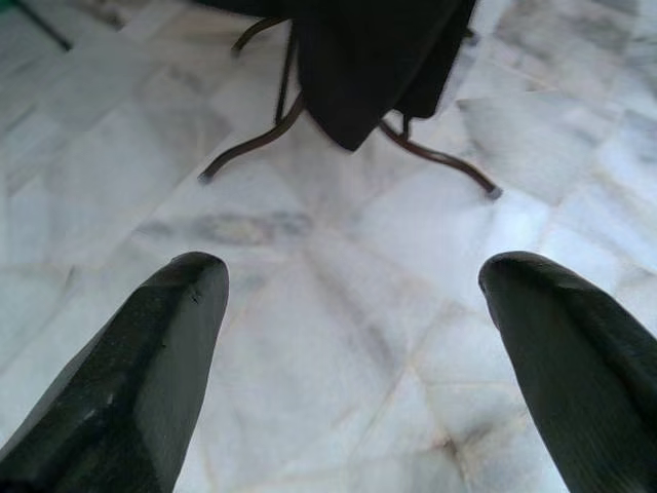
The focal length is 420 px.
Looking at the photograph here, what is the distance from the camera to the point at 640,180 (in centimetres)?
86.4

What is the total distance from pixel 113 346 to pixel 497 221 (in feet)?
2.84

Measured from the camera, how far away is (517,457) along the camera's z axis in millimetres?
647

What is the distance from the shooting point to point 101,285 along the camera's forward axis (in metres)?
0.83

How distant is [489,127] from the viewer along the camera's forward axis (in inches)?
37.15

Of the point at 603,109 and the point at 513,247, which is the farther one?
the point at 603,109

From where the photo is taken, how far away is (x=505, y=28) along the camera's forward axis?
3.583ft

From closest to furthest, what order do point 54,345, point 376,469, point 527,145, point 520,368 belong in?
1. point 520,368
2. point 376,469
3. point 54,345
4. point 527,145

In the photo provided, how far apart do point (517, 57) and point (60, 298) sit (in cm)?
117.5

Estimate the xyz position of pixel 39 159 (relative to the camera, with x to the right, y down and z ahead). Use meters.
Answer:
(-0.692, -0.202, 0.980)

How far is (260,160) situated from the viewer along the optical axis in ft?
3.08

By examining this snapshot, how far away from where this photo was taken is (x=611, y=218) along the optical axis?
2.730ft

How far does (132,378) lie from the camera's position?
0.06 metres

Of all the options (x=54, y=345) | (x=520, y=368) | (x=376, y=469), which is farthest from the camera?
(x=54, y=345)

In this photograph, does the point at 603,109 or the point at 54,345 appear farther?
the point at 603,109

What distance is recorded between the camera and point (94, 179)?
3.088 feet

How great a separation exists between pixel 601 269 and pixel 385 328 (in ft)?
1.40

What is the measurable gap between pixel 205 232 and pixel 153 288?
2.703 feet

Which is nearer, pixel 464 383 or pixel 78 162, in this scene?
pixel 464 383

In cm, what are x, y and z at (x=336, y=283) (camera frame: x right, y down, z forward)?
(0.7, 7.4, 80.3)

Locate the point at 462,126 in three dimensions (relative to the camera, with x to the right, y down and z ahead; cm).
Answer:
(29.5, -26.9, 95.0)

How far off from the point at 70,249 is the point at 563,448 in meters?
0.99

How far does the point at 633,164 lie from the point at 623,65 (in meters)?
0.30
